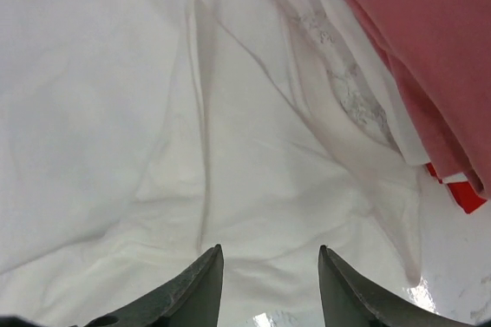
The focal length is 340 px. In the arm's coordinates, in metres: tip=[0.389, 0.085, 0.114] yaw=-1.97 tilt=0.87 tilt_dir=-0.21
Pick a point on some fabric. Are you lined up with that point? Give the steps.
Fabric: pixel (469, 64)
Where the gripper would land if lowered straight down: (300, 235)
Gap right in the picture ≈ 0.086 m
Gap up in the picture ≈ 0.084 m
Picture right, in the arm's axes = (cos(yaw), sin(yaw)) = (cos(-1.97), sin(-1.97)) = (-0.389, -0.921)
Picture up, in the arm's axes = (-sin(yaw), cos(yaw)) = (0.921, -0.389)
Move = gap right × picture right + gap up × picture up = 0.086 × (-0.389, -0.921) + 0.084 × (0.921, -0.389) = (0.044, -0.112) m
New position = tip + move = (0.389, 0.085) + (0.044, -0.112) = (0.433, -0.027) m
Distance to move = √(0.044² + (-0.112)²) = 0.120 m
Lined up (within 0.02 m)? 0.120 ≥ 0.02, so no
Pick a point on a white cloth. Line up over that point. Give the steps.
White cloth: pixel (159, 139)
Where the gripper would land if lowered straight down: (300, 235)
Gap right in the picture ≈ -0.110 m
Gap up in the picture ≈ 0.074 m
Picture right, in the arm's axes = (cos(yaw), sin(yaw)) = (cos(-1.97), sin(-1.97)) = (-0.389, -0.921)
Picture up, in the arm's axes = (-sin(yaw), cos(yaw)) = (0.921, -0.389)
Move = gap right × picture right + gap up × picture up = -0.110 × (-0.389, -0.921) + 0.074 × (0.921, -0.389) = (0.111, 0.073) m
New position = tip + move = (0.389, 0.085) + (0.111, 0.073) = (0.500, 0.158) m
Distance to move = √(0.111² + 0.073²) = 0.133 m
Already lined up (within 0.02 m)? 0.133 ≥ 0.02, so no
